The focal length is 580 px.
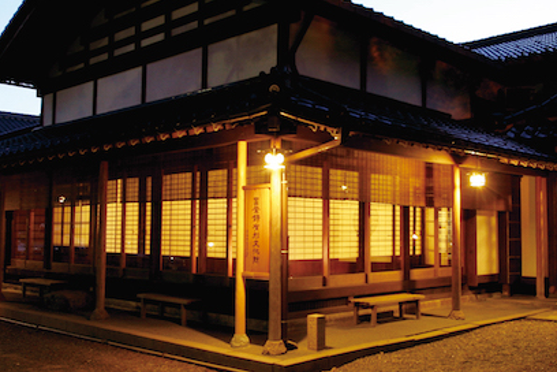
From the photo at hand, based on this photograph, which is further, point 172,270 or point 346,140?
point 172,270

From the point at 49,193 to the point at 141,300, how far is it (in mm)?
3550

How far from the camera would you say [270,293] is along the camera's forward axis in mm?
7616

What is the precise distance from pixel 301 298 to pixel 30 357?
394 cm

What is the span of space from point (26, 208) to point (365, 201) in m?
7.70

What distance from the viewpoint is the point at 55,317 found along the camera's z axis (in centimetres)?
1101

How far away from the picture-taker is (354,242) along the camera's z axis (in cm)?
1052

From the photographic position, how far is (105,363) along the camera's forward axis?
825 cm

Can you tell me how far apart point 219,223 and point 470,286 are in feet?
19.4

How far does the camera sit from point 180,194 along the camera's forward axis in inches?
435

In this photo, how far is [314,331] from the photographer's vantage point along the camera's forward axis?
774 cm

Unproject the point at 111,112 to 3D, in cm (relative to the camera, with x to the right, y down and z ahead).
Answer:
(-357, -159, 1293)

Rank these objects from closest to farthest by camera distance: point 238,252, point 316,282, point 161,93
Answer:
point 238,252 < point 316,282 < point 161,93

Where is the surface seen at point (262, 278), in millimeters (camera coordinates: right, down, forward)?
(-192, 1239, 8025)

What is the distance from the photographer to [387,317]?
34.1ft

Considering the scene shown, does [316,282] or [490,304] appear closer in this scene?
[316,282]

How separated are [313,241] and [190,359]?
2829 millimetres

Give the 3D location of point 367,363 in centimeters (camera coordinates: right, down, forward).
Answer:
(118, 230, 765)

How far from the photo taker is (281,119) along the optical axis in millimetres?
7078

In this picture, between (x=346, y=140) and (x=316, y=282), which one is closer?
(x=346, y=140)

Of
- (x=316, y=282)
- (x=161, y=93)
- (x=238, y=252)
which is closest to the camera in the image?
(x=238, y=252)

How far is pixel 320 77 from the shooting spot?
10.0 meters

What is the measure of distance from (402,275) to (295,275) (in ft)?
8.72
